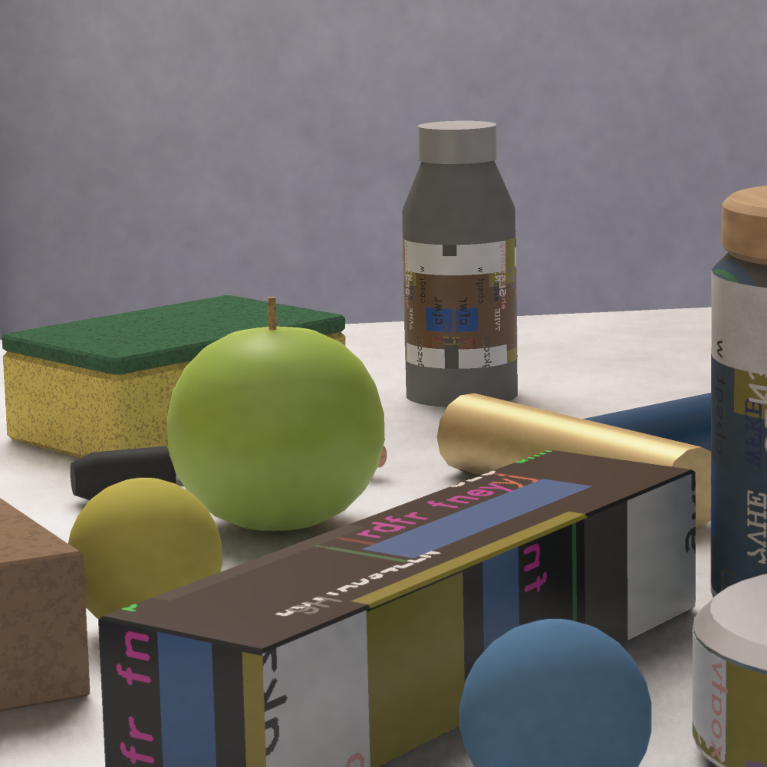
Prompt: Out of point (503, 756) and the bottle at (459, 268), which one is the farther away?
Response: Looks like the bottle at (459, 268).

Prompt: Next, the distance between the ball at (143, 543) and the box at (392, 616).
Response: About 11.1 cm apart.

Prompt: camera distance: the ball at (143, 543) less than point (281, 181)? (yes/no)
Response: yes

Prompt: Need the farther of point (239, 340) and the box at (392, 616) from the camera.
Response: Point (239, 340), it's more distant.

Prompt: Say the depth of point (472, 467).
Response: Somewhere near 87.5 cm.

Prompt: Report the point-to-point distance between the bottle at (459, 268) and point (472, 467).
Response: Close to 12.7 cm.

Prompt: What's the camera's distance to point (142, 399)?
Response: Somewhere near 90.7 cm.

Prompt: How far into the scene is point (397, 636), counting from the camera?
Response: 61.0 cm or so.

